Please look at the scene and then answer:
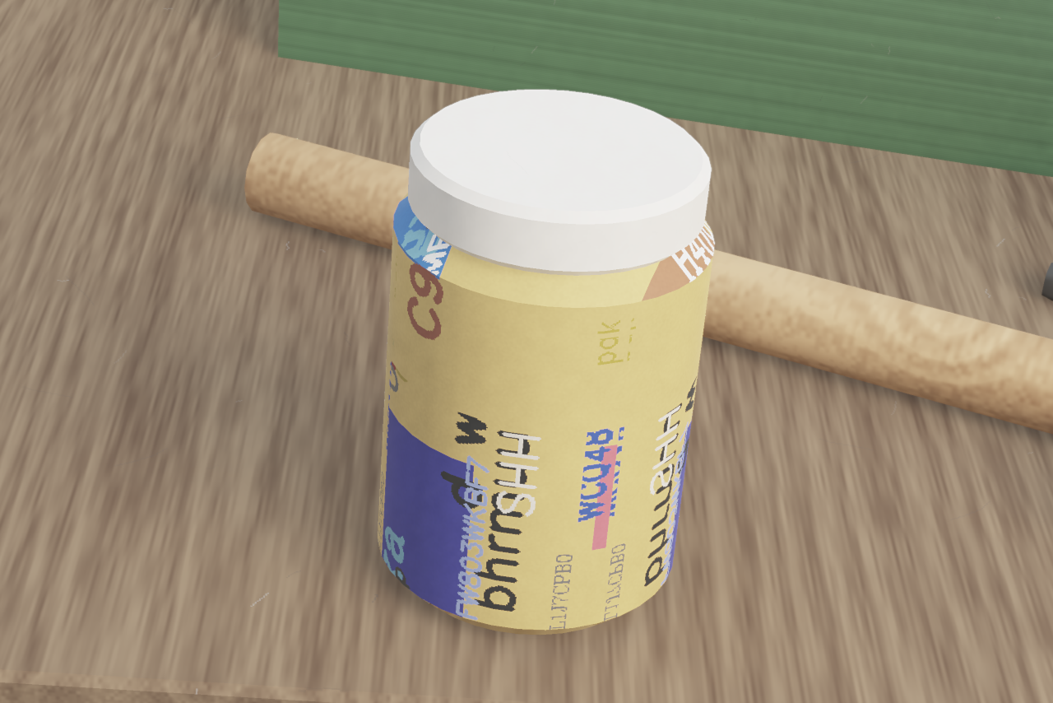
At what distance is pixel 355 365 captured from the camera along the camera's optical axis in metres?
0.615

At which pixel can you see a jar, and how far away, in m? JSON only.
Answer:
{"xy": [542, 357], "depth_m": 0.472}

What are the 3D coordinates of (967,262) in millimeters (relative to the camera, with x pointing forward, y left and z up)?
(697, -137, 28)

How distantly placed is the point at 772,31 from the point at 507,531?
309 millimetres

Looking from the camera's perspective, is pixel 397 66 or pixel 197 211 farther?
pixel 397 66

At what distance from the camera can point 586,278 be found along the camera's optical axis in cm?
46.9

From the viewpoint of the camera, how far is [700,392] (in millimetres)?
617

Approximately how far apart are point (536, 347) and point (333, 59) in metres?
0.344

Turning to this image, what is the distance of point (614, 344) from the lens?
47.4 centimetres

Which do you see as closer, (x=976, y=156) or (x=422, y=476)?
(x=422, y=476)

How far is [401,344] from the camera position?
0.494 meters

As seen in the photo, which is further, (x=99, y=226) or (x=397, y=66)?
(x=397, y=66)

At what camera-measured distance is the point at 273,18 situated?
0.827m

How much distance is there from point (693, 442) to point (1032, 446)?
0.305 ft

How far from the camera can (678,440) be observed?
0.505 metres

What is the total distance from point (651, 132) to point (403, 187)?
174 mm

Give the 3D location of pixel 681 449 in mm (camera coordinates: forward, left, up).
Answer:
(509, -35, -22)

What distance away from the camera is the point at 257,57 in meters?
0.795
